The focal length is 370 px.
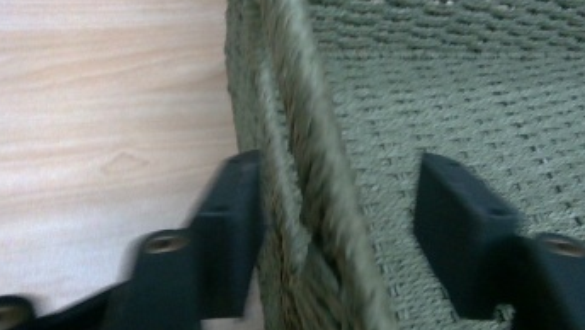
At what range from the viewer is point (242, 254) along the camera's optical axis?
7.6 cm

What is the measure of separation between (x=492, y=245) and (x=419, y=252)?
4.56 inches

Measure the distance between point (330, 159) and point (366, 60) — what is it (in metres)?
0.212

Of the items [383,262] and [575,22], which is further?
[575,22]

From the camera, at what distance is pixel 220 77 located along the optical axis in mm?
231

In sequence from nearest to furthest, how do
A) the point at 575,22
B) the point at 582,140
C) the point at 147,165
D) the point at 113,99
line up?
the point at 147,165
the point at 113,99
the point at 582,140
the point at 575,22

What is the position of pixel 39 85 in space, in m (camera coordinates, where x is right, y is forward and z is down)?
(-0.138, 0.207, -0.043)

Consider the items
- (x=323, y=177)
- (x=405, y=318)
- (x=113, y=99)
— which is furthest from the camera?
(x=113, y=99)

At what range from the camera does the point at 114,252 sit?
6.41 inches

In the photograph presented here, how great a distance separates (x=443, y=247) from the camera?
86 millimetres

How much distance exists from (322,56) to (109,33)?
0.447 feet

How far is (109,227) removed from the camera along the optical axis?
0.169 metres

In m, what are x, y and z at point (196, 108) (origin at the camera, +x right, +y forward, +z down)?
(-0.055, 0.214, -0.033)

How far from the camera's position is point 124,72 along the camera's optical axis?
0.727 feet

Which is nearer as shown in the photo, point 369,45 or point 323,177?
point 323,177

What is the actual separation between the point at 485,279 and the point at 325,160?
0.044 m

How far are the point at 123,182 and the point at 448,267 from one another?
15.4 cm

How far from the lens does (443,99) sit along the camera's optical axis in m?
0.246

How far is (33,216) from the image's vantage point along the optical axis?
16.6 cm

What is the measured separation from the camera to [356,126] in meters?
0.220

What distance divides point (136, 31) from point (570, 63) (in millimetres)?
334

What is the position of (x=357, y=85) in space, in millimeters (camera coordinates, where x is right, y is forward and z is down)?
(43, 239, -51)

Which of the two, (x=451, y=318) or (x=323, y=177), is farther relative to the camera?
(x=451, y=318)
